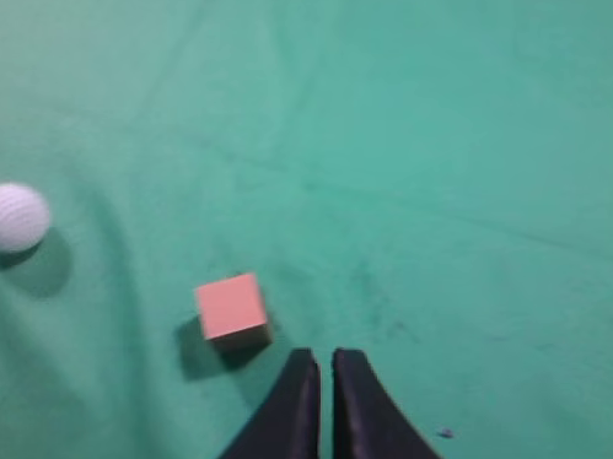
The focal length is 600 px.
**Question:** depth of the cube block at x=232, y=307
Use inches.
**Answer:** Depth: 12.2 inches.

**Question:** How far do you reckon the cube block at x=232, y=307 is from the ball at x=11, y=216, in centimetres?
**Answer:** It comes to 13.6 centimetres.

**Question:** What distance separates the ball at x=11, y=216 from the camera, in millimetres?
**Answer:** It's 335 millimetres away.

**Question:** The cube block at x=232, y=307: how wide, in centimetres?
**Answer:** I'd say 3.3 centimetres.

